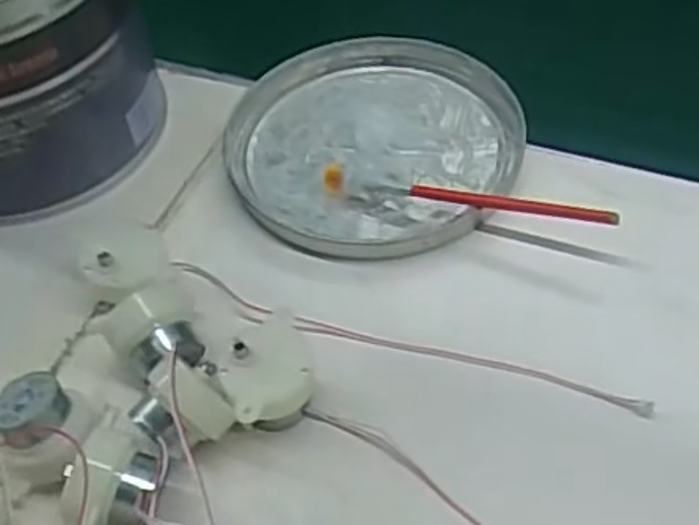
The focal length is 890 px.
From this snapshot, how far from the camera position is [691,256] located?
33.7 centimetres

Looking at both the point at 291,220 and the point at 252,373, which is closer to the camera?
the point at 252,373

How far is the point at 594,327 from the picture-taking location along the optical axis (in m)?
0.33

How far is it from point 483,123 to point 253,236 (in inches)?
4.79

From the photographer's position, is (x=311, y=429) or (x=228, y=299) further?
(x=228, y=299)

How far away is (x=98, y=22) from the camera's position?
363 mm

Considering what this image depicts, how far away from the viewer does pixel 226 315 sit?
34.9 cm

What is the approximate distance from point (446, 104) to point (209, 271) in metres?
0.14

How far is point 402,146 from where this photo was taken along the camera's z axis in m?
0.40

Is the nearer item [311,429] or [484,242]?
[311,429]

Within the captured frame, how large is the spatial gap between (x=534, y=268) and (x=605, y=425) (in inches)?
2.71

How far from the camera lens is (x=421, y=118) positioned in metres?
0.41

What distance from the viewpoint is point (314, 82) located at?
0.44 meters

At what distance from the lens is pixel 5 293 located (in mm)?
369

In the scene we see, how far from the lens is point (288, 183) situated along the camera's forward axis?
0.39 metres

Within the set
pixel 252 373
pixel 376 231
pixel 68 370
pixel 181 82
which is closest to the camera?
pixel 252 373

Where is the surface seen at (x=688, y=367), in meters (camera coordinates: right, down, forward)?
(0.120, 0.037, 0.312)

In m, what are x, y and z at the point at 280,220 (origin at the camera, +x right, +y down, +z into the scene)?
(-0.029, -0.018, 0.381)

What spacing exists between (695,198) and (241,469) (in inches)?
8.36

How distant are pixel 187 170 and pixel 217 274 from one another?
0.217 feet

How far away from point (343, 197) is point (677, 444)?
0.17m

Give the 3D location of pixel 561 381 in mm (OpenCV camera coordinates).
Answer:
(76, 42, 317)

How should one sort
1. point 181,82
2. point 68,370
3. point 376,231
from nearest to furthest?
point 68,370 < point 376,231 < point 181,82
